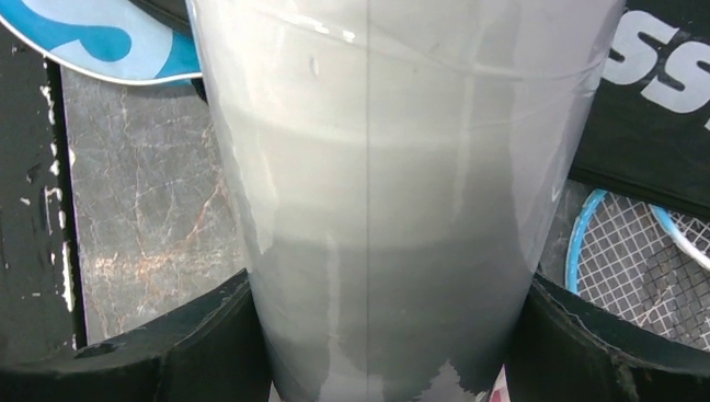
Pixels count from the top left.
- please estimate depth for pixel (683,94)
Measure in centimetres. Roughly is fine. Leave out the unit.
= 28
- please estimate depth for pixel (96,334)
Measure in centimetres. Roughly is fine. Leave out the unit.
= 33
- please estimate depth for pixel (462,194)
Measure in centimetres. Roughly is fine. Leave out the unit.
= 6
